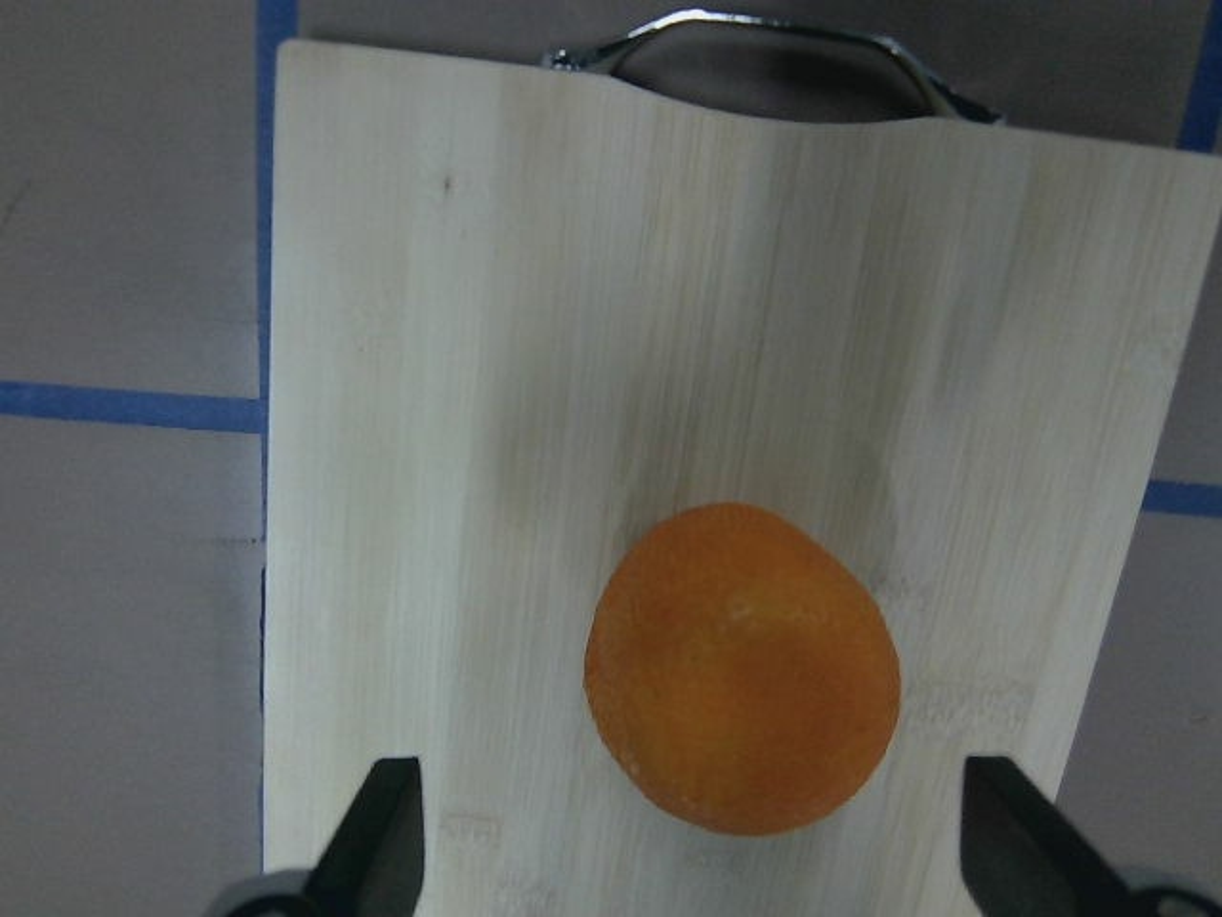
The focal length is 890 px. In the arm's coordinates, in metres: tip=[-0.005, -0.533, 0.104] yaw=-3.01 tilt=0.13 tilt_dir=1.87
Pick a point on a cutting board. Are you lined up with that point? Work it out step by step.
Cutting board: at (478, 383)
Spot straight below the gripper: (673, 706)
Error right in the image ≈ -0.047 m
Error up in the image ≈ 0.060 m
Image right, in the arm's axes = (cos(yaw), sin(yaw)) = (cos(-3.01), sin(-3.01)) = (-0.991, -0.131)
Image up, in the arm's axes = (-sin(yaw), cos(yaw)) = (0.131, -0.991)
Move = error right * image right + error up * image up = -0.047 * (-0.991, -0.131) + 0.060 * (0.131, -0.991) = (0.054, -0.053) m
Target = tip + move = (-0.005, -0.533) + (0.054, -0.053) = (0.049, -0.586) m
Distance to move = sqrt(0.054^2 + (-0.053)^2) = 0.076 m
Lined up (within 0.02 m)? 0.076 >= 0.02, so no
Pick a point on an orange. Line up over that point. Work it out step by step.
Orange: at (739, 667)
Spot straight below the gripper: (673, 706)
Error right in the image ≈ 0.013 m
Error up in the image ≈ 0.008 m
Image right, in the arm's axes = (cos(yaw), sin(yaw)) = (cos(-3.01), sin(-3.01)) = (-0.991, -0.131)
Image up, in the arm's axes = (-sin(yaw), cos(yaw)) = (0.131, -0.991)
Move = error right * image right + error up * image up = 0.013 * (-0.991, -0.131) + 0.008 * (0.131, -0.991) = (-0.012, -0.010) m
Target = tip + move = (-0.005, -0.533) + (-0.012, -0.010) = (-0.017, -0.543) m
Distance to move = sqrt((-0.012)^2 + (-0.010)^2) = 0.016 m
Lined up to begin with (within 0.02 m)? 0.016 < 0.02, so yes
